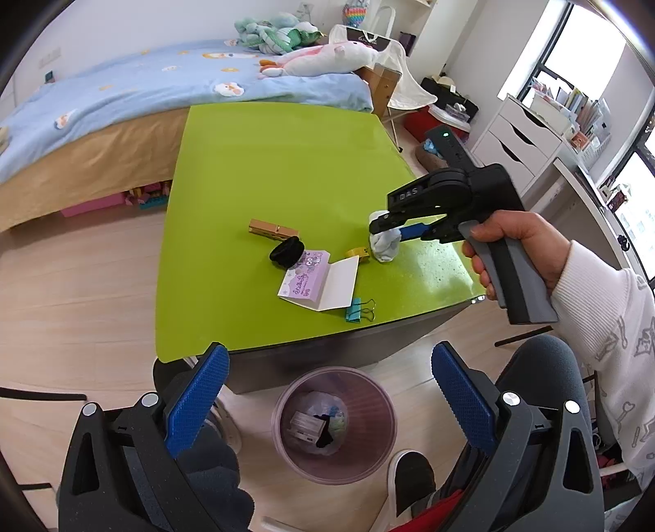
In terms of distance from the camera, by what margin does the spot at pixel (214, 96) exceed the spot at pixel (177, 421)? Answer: 15.3 inches
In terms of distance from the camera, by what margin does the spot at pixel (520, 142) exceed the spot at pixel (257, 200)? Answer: 14.9 inches
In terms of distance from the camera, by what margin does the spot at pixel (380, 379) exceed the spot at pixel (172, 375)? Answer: 7.3 inches
